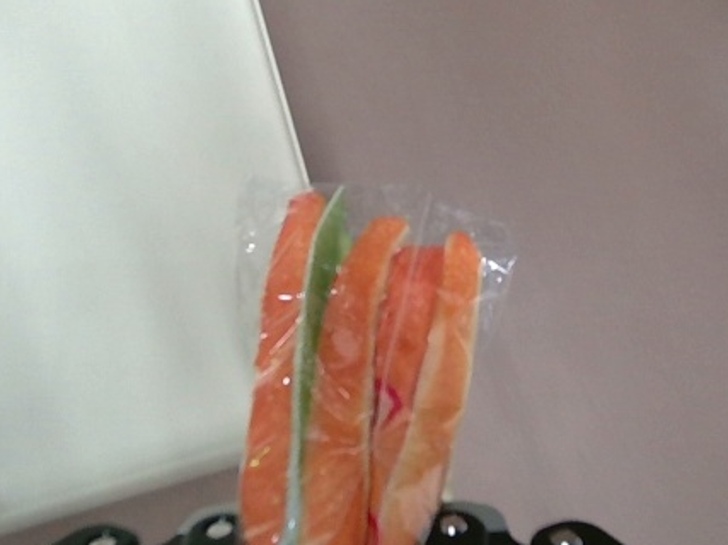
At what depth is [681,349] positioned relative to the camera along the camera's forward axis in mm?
399

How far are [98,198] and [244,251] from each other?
9.8 cm

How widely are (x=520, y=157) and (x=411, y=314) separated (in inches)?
11.46

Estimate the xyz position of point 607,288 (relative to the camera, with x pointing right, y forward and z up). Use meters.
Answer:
(0.152, 0.402, -0.010)

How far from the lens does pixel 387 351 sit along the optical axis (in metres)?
0.14

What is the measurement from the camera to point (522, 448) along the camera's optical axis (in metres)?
0.40

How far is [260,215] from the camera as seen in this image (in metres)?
0.40

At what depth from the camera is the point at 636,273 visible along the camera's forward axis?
401 mm

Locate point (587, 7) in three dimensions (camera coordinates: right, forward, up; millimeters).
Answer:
(144, 408, 171)

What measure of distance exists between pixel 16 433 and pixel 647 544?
388 mm

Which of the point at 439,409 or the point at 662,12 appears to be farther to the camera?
the point at 662,12

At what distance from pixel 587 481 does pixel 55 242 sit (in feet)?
1.17

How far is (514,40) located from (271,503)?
36.6cm

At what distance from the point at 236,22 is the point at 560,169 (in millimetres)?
225

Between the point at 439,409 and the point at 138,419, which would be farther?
the point at 138,419

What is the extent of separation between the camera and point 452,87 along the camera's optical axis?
40.9 centimetres

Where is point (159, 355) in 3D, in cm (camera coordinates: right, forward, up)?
(-12.4, 40.9, -5.0)

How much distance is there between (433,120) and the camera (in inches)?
16.10

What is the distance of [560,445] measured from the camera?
40.0 cm

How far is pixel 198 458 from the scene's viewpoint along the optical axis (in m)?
0.41
